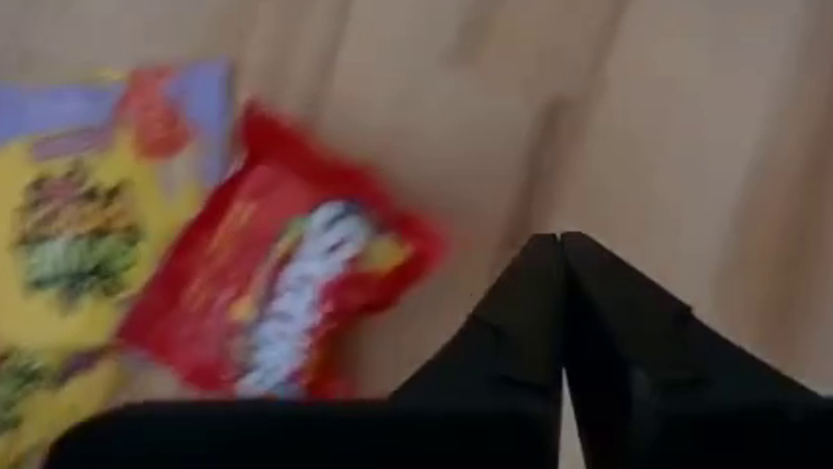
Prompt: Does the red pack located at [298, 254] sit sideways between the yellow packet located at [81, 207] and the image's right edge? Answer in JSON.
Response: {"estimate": "yes"}

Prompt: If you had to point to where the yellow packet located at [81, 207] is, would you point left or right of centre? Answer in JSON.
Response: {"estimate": "left"}

